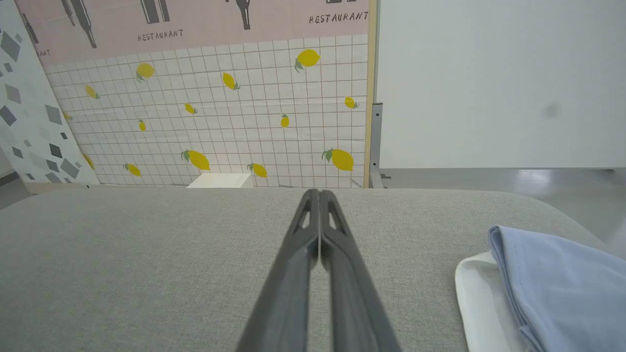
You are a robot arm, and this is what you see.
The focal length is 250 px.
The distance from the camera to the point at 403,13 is 33.3 in.
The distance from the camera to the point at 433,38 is 34.2 in.
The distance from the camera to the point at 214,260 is 11.8 in.
